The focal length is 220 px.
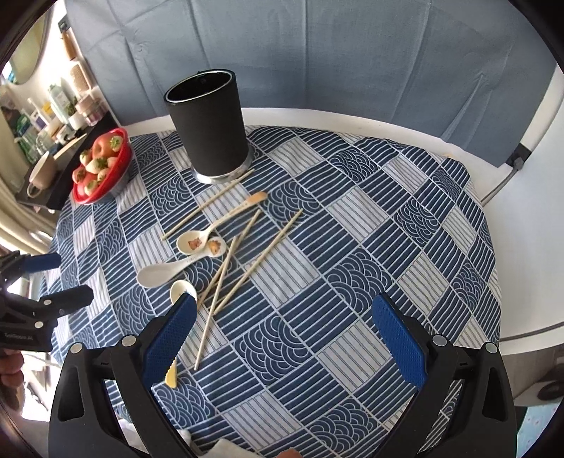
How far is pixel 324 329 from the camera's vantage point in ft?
0.80

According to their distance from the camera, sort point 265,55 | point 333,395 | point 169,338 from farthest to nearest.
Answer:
point 265,55 → point 333,395 → point 169,338

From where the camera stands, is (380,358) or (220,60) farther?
(220,60)

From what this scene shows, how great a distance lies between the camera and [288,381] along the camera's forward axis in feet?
0.71

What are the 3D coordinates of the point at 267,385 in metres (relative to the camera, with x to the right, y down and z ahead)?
(-0.016, 0.183, 0.215)

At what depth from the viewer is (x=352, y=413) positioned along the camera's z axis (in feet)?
0.63

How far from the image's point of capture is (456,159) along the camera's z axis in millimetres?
375

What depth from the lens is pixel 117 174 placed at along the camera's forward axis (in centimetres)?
30.6

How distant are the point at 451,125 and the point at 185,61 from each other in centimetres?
60.5

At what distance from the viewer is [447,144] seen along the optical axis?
0.38 meters

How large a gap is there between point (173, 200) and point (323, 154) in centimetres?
27.6

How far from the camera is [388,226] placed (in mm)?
302

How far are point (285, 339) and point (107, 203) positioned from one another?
1.416 ft

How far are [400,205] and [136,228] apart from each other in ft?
1.48

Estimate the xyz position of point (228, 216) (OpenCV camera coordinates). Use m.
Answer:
(-0.075, -0.025, 0.305)

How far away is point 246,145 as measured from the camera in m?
0.34

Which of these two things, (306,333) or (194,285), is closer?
(306,333)

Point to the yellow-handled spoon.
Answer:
(182,291)
